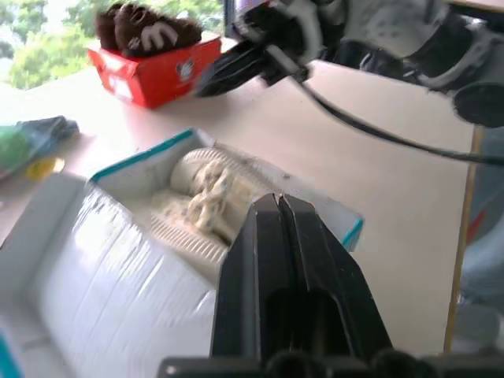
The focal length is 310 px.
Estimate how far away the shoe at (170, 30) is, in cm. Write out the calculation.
Actual size ≈ 15.0 cm
Endpoints: (115, 30), (201, 30)
Size in pixels = 201 - 115 = 86 px
Depth = focal length × actual size / size in pixels = 310 × 15.0 / 86 = 54.1 cm
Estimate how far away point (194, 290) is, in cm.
20.6
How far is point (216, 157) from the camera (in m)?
0.29
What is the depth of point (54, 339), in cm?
25.0
